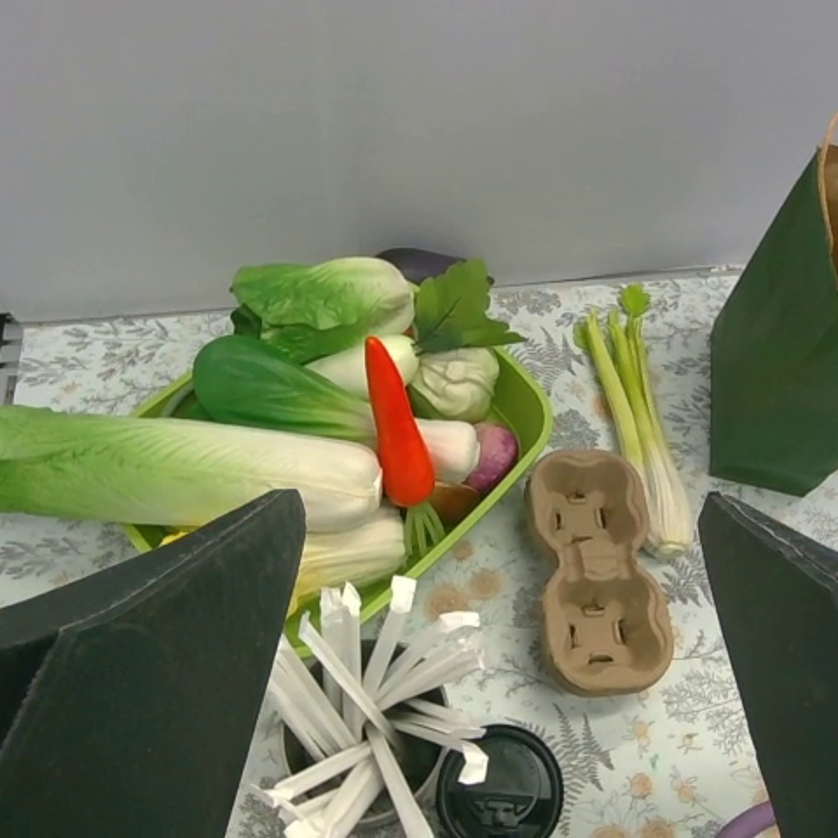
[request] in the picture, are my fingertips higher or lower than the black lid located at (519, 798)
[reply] In the picture, the fingertips appear higher than the black lid located at (519, 798).
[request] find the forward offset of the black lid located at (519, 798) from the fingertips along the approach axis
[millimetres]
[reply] 29 mm along the approach axis.
